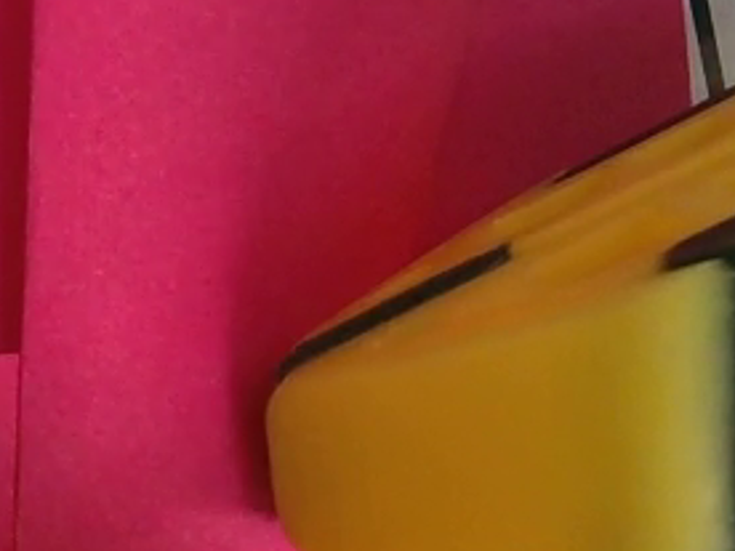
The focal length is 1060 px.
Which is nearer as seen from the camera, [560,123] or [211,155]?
[211,155]

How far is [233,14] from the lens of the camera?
0.09 m

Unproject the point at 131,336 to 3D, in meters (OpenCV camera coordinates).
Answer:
(-0.020, 0.005, 0.086)

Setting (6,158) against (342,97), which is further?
(342,97)

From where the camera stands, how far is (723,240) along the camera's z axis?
0.06m

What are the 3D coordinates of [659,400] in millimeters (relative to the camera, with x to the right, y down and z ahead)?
(17, 7, 62)

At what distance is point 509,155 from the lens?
0.12 metres

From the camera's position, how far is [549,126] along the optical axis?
121mm

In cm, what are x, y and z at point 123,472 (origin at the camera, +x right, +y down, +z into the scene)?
(-2.0, 1.6, 8.4)

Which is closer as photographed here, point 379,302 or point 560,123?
point 379,302

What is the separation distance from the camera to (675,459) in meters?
0.06

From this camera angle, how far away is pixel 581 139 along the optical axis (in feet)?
0.41

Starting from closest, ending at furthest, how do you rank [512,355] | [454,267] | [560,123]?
[512,355] → [454,267] → [560,123]

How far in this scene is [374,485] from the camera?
78 millimetres

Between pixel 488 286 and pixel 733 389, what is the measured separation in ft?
0.08

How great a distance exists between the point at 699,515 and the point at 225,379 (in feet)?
0.14

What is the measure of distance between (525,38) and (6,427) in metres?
0.07

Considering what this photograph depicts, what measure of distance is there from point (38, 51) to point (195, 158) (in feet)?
0.05

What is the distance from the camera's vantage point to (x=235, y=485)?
3.59 inches

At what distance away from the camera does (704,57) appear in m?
0.14

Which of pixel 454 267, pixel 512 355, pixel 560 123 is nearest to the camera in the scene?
pixel 512 355

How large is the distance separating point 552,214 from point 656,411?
34 millimetres
